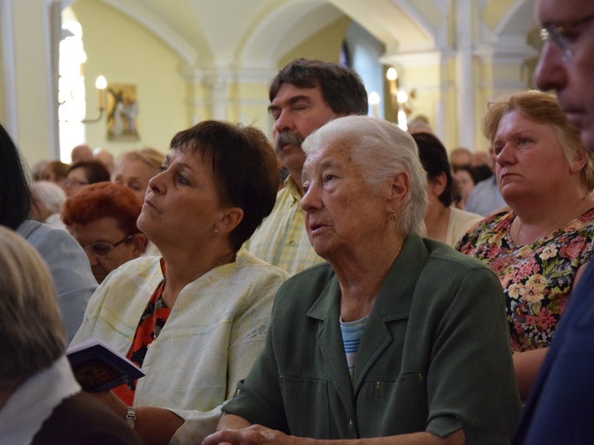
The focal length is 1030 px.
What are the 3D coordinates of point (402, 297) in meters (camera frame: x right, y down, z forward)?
(0.27, 0.19, 2.59)

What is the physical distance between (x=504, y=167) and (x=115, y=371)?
1.61 m

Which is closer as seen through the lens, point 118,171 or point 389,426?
point 389,426

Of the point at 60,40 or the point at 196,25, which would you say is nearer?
the point at 60,40

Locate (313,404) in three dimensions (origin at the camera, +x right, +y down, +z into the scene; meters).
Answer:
(0.04, 0.47, 2.67)

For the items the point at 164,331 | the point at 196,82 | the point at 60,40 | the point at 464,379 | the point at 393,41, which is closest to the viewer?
the point at 464,379

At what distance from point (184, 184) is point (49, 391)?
5.11ft

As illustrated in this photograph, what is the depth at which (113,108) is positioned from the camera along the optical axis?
17.1 metres

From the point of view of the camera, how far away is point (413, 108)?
49.1ft

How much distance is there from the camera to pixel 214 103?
17457 mm

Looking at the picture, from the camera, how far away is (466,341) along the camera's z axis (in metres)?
2.41

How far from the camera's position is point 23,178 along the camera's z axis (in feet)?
10.8

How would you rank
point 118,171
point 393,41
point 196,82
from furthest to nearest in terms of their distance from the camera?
point 196,82 → point 393,41 → point 118,171

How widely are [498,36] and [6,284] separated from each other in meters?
14.0

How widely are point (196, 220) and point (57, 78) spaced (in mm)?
6984

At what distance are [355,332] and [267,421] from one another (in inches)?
14.0

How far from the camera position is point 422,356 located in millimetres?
2464

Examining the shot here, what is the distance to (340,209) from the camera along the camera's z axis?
272 centimetres

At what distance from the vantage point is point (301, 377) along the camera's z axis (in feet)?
8.89

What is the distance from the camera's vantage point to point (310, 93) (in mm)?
4102

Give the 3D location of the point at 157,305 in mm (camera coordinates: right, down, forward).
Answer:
(-442, 263, 3260)

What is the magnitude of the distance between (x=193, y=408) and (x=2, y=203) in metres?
0.91
